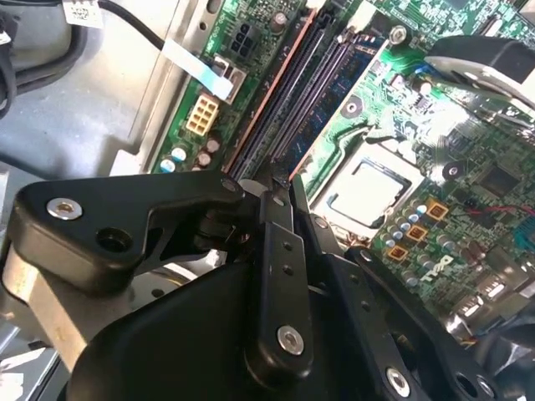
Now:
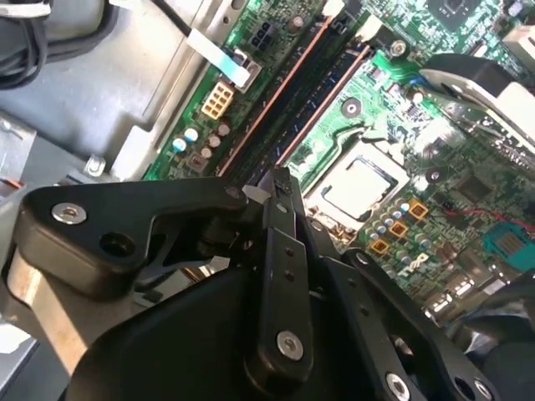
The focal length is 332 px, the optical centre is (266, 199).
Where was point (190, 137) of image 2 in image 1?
[178, 157]
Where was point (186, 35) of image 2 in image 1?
[160, 49]
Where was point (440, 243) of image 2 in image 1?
[465, 243]
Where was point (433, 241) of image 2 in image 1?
[457, 241]
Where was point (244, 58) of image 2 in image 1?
[226, 65]
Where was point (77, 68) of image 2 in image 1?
[53, 95]
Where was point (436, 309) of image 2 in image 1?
[467, 313]
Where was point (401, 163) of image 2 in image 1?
[413, 161]
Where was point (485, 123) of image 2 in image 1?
[508, 113]
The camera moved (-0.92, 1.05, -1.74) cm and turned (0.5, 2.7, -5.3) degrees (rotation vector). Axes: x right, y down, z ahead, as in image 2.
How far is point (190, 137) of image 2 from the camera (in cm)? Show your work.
Match in image 1: (178, 157)
Lens distortion: small
With the camera's turn undone = (178, 157) rotated by (-0.5, -2.7, 5.3) degrees = (165, 151)
Parallax in x = 165 - 190 = -25 px
Pixels from centre = 165 - 266 = -101 px
Depth = (focal length * move right - pixels from centre * move ahead) / parallax = (332 * (-0.92) - (-101) * (-1.74)) / (-25) = (-305.44 - 175.74) / (-25) = -481.18 / (-25) = 19.2 cm
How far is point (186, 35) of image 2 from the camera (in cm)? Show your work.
Match in image 1: (160, 49)
Lens distortion: small
With the camera's turn undone = (160, 49) rotated by (-0.5, -2.7, 5.3) degrees = (157, 40)
Parallax in x = 157 - 186 = -29 px
Pixels from centre = 157 - 266 = -109 px
Depth = (focal length * move right - pixels from centre * move ahead) / parallax = (332 * (-0.92) - (-109) * (-1.74)) / (-29) = (-305.44 - 189.66) / (-29) = -495.1 / (-29) = 17.1 cm
